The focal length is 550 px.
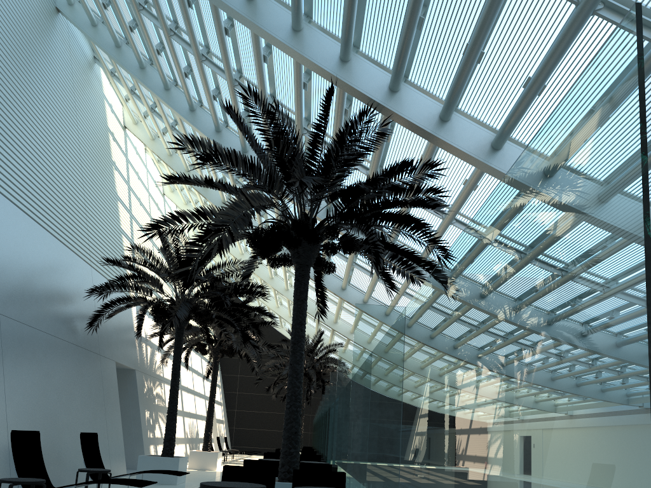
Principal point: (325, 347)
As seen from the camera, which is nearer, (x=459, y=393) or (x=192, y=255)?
(x=459, y=393)

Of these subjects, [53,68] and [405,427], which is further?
[53,68]

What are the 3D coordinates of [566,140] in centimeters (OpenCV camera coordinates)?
(91, -78, 210)

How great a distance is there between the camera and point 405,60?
8.31m

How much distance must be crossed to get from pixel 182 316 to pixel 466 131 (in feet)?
24.4

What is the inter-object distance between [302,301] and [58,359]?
6.61 m

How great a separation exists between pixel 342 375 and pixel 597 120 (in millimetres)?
6549

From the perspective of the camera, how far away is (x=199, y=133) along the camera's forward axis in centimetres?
1555

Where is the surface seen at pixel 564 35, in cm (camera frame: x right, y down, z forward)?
(279, -364, 647)

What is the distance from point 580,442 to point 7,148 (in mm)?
12968

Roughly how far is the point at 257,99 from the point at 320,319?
18878mm

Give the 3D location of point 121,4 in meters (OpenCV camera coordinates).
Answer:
(-5.14, -8.66, 13.99)

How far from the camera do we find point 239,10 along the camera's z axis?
363 inches

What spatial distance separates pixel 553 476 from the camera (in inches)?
79.8

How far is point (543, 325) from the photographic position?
2.20 m

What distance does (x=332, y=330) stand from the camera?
29.1 m

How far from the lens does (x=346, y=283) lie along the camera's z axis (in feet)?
66.4

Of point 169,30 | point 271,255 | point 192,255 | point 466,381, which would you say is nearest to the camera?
point 466,381

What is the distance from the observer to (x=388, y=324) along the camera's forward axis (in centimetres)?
552

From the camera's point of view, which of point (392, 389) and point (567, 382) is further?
point (392, 389)

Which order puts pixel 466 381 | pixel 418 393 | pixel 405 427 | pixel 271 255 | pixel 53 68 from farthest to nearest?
pixel 53 68 → pixel 271 255 → pixel 405 427 → pixel 418 393 → pixel 466 381

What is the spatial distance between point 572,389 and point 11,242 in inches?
462

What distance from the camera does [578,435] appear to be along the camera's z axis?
6.11 ft
